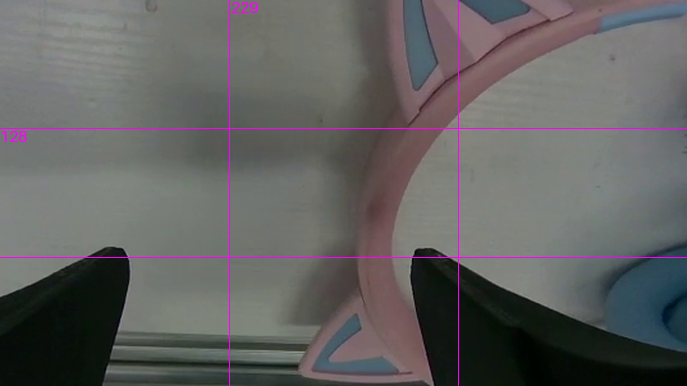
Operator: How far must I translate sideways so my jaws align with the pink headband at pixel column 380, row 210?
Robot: The arm's lateral step to align the jaws with the pink headband at pixel column 380, row 210 is 3.8 centimeters right.
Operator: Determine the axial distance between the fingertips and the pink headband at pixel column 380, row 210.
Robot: To be level with the pink headband at pixel column 380, row 210, the gripper must still advance 2.5 centimeters.
